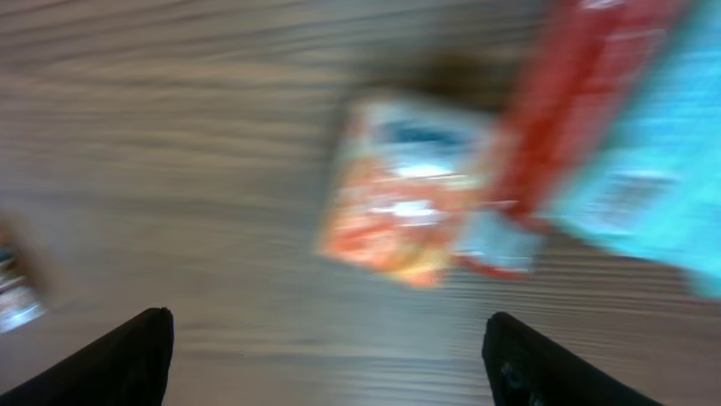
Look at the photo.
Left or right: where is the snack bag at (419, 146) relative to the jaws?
Right.
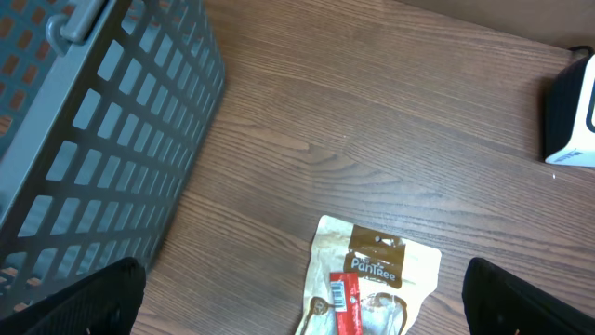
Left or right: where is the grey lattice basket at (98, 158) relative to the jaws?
Left.
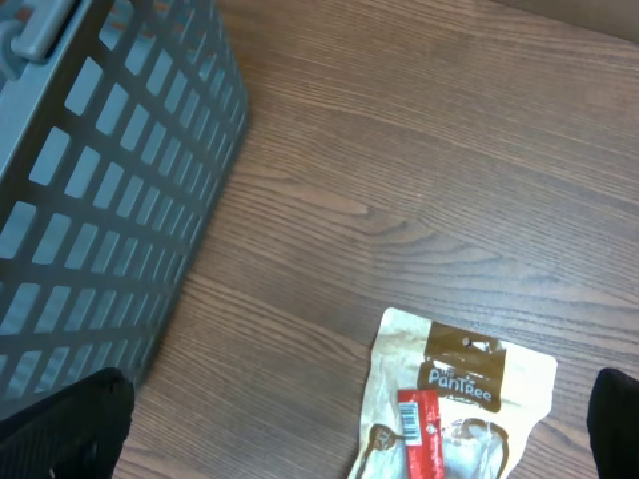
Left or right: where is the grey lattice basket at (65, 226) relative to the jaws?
Left.
